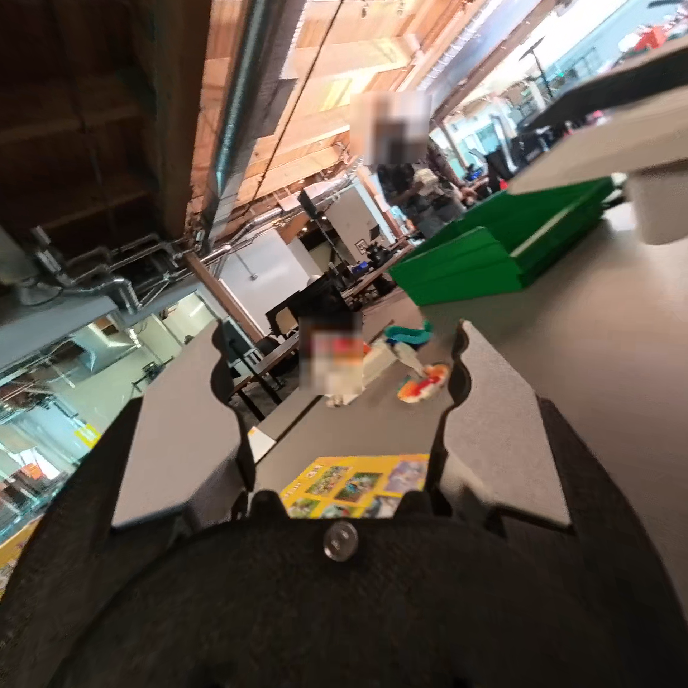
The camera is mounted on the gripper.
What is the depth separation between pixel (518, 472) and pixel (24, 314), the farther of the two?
Around 364 centimetres deeper.

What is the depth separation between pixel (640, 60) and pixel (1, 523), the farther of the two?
Around 363 centimetres deeper.

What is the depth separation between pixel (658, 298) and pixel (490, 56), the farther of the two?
Around 445 centimetres deeper.

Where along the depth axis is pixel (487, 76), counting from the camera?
Depth: 486 centimetres.

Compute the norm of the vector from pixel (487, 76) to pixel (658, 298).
~680 centimetres

